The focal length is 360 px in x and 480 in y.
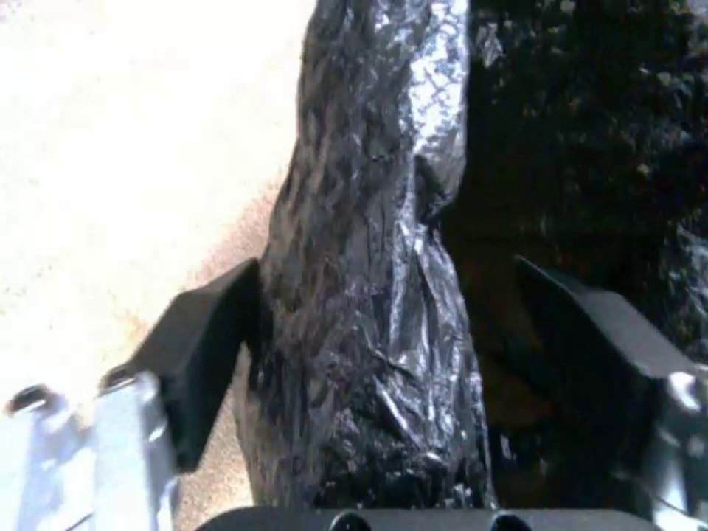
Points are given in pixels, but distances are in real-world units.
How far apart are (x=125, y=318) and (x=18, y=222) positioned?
0.087 meters

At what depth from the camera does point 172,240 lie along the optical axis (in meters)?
0.285

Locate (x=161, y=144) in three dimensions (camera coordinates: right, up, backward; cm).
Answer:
(-16.0, 7.7, -29.5)

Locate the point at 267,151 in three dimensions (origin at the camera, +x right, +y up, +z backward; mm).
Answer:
(-79, 78, -319)

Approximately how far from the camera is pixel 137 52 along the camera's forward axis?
0.989 feet

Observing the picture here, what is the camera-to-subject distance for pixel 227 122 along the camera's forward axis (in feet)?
1.034

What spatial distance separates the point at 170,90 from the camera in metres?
0.305

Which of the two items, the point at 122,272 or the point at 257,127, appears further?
the point at 257,127

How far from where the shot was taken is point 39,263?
0.835ft

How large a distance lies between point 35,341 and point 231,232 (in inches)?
5.61

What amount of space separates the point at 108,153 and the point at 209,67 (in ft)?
0.329

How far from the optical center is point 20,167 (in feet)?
0.853

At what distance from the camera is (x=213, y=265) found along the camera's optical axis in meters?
0.292

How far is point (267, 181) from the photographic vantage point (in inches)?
12.38

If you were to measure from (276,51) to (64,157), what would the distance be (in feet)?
0.606

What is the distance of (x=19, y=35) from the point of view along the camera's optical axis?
0.897 feet

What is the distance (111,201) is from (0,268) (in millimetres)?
75

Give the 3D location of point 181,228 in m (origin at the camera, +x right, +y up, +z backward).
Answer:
(-0.141, 0.024, -0.289)

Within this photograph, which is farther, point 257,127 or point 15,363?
point 257,127

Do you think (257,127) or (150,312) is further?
(257,127)

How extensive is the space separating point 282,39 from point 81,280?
23.0 centimetres
